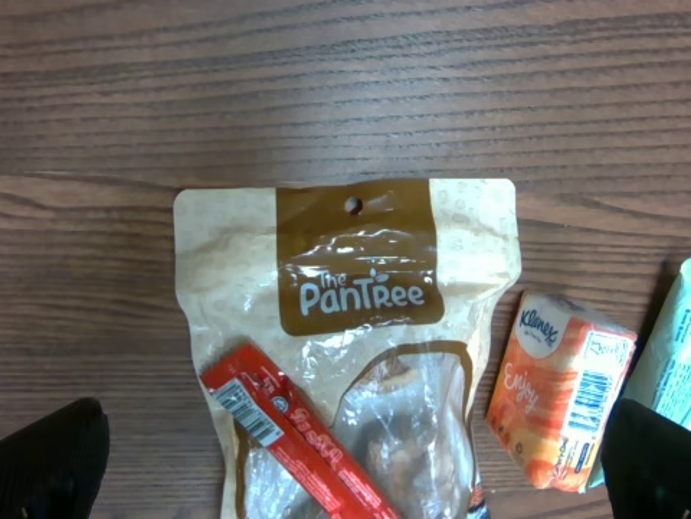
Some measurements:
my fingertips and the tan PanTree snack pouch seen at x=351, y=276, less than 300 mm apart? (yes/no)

Yes.

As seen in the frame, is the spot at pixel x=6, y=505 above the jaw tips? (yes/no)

No.

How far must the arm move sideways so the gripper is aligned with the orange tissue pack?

Right 91 mm.

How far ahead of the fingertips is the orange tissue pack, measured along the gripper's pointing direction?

85 mm.

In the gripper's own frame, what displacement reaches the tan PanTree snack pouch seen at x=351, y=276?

Right 2 mm, down 23 mm, forward 108 mm.

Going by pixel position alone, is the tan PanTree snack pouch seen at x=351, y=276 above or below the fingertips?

Above.

